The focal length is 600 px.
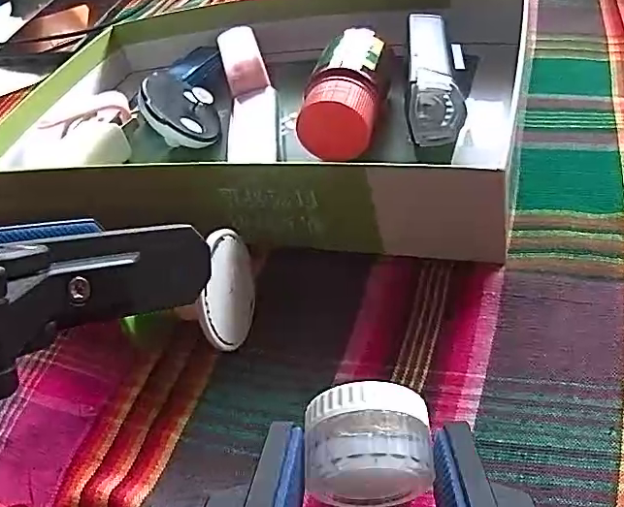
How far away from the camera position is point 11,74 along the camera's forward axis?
403 millimetres

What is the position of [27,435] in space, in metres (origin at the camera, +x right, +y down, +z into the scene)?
(-0.092, 0.056, 0.168)

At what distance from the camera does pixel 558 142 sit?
206mm

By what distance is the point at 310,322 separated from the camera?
0.173m

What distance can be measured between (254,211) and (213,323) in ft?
0.144

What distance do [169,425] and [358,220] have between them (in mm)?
81

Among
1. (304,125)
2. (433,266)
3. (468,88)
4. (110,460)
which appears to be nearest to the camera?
(110,460)

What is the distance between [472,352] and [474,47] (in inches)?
6.79

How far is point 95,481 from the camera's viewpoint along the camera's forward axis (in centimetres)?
14.9

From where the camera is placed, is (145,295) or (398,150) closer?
(145,295)

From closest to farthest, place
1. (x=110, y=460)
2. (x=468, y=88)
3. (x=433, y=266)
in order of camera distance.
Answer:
(x=110, y=460) < (x=433, y=266) < (x=468, y=88)

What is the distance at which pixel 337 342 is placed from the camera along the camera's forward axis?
16.6 centimetres

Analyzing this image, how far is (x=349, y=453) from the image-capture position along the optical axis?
10.6 centimetres

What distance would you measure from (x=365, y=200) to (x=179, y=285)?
0.062m

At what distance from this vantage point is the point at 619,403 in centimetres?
12.9

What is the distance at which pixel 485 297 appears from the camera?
163mm

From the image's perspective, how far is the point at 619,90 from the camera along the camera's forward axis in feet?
0.733

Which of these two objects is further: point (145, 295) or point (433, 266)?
point (433, 266)

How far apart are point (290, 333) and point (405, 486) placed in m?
0.072

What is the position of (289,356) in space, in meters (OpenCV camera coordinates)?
(-0.006, 0.029, 0.166)

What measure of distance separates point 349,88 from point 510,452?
135 millimetres

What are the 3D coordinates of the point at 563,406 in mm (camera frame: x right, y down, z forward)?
(61, 37, 133)

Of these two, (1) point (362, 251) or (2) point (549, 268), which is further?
(1) point (362, 251)
